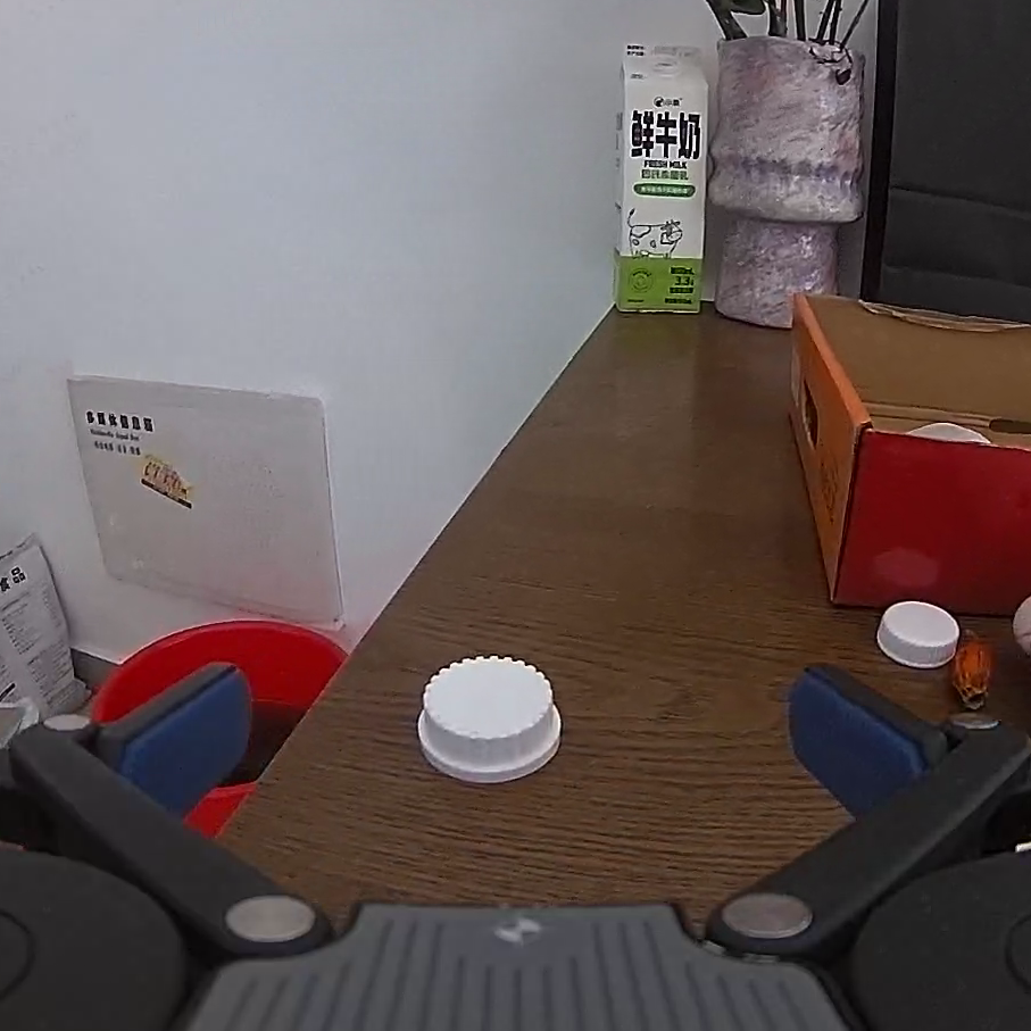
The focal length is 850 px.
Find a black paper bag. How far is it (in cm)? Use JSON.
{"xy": [1019, 157], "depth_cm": 56.5}
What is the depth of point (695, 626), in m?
0.29
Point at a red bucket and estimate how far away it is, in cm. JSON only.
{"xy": [287, 664], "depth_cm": 101.7}
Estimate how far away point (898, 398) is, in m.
0.48
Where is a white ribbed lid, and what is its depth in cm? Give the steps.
Pixel: (490, 720)
Opposite edges: (417, 720), (562, 720)
Size in the image = 562 − 417 = 145 px
True size ≈ 4.1 cm
Distance = focal length × true size / size in the image = 850 × 4.1 / 145 = 24.0 cm
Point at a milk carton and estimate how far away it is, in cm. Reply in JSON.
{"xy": [663, 191], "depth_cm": 67.3}
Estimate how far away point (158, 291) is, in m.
0.97
